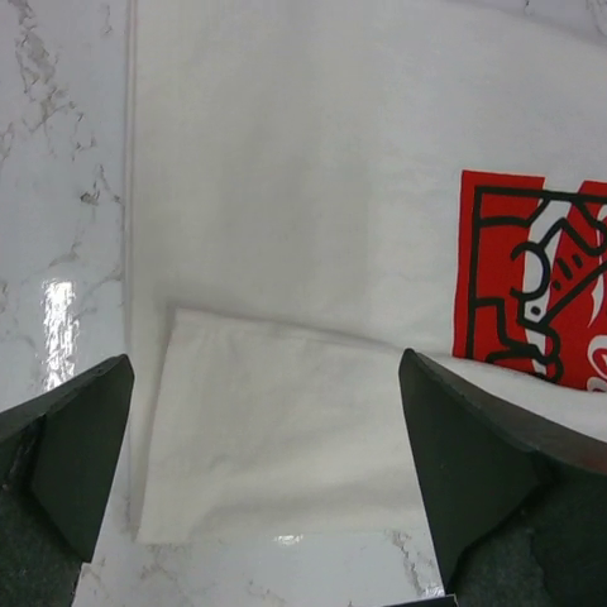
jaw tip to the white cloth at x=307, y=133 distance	0.212 m
